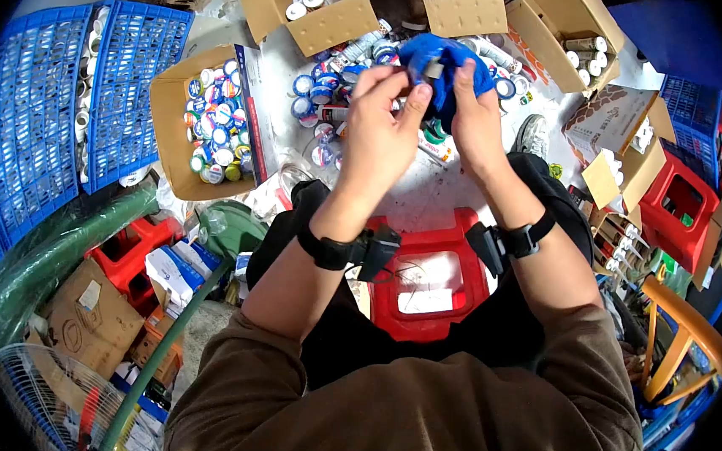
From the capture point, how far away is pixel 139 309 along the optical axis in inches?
43.59

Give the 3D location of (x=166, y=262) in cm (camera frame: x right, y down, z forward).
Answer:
(-77.6, 15.9, 82.3)

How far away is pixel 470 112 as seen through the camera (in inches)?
8.49

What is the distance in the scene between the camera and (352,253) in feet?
0.914

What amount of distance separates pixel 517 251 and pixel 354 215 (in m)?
0.192

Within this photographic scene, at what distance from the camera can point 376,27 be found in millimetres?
466

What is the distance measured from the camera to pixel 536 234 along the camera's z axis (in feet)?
0.800

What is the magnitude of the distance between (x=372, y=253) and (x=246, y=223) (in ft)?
2.667

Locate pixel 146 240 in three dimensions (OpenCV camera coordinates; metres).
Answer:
(-0.994, 0.084, 0.901)

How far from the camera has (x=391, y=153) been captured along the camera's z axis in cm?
22.4

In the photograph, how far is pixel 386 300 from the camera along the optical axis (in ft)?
2.046

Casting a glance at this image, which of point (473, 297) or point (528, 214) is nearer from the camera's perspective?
point (528, 214)

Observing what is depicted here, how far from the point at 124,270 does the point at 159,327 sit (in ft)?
1.191

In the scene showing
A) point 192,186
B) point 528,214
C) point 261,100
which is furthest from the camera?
point 192,186

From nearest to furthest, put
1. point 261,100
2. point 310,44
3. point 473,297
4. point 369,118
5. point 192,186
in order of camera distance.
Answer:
point 369,118 → point 310,44 → point 473,297 → point 261,100 → point 192,186

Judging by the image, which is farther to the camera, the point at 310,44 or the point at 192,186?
the point at 192,186

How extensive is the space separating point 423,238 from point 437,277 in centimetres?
23.4

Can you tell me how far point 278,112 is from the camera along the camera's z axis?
29.88 inches

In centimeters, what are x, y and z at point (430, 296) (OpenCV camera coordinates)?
(29.9, 31.0, 107.5)

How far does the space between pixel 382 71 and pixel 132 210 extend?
46.52 inches

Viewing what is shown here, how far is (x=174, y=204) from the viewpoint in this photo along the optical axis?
912mm

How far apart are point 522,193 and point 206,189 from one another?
935 millimetres

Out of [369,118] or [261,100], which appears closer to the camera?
[369,118]
